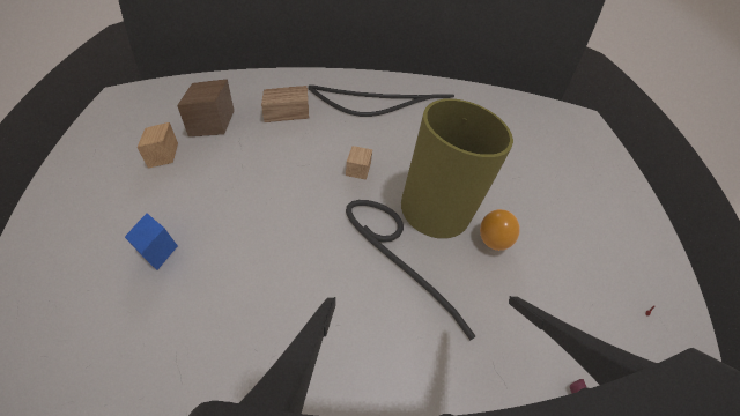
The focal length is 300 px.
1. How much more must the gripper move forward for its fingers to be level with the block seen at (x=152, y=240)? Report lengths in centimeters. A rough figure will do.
6 cm
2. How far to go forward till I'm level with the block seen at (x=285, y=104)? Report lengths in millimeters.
207 mm
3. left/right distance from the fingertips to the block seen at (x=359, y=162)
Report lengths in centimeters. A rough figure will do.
left 4 cm
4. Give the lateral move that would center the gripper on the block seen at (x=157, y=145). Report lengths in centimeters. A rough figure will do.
left 28 cm
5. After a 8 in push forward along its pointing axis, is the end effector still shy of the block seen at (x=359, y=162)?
no
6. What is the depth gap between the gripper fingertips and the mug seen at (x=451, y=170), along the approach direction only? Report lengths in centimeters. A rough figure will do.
6 cm
